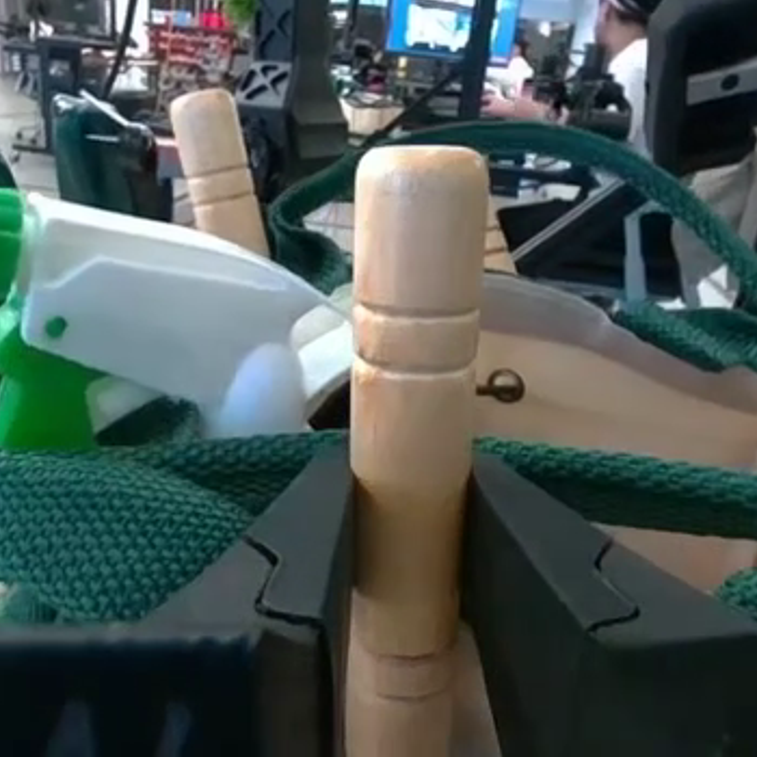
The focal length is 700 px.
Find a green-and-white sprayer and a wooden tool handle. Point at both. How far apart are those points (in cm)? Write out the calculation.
Green-and-white sprayer: pixel (115, 327), depth ≈ 12.3 cm
Wooden tool handle: pixel (412, 414), depth ≈ 9.5 cm
Difference in the image plane ≈ 5.1 cm
Depth difference = 12.3 − 9.5 = 2.8 cm
Straight-line distance = √(difference in the image plane² + depth difference²) = √(5.1² + 2.8²) = 5.8 cm
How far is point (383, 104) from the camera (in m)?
2.20
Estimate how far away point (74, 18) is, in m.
4.72
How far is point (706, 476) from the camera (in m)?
0.11
